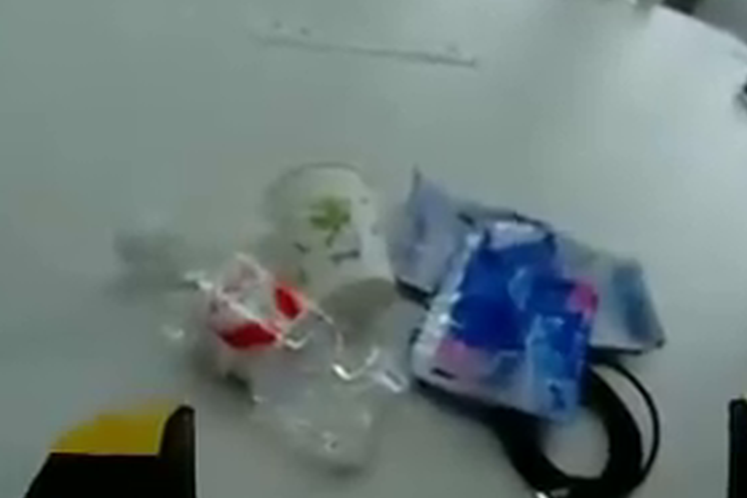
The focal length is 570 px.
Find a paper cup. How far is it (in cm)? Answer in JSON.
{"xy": [325, 212], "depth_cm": 32.1}
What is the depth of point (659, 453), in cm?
33.7
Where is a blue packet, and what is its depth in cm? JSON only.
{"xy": [504, 338], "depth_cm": 32.6}
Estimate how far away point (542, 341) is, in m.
0.34
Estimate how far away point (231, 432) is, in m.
0.25
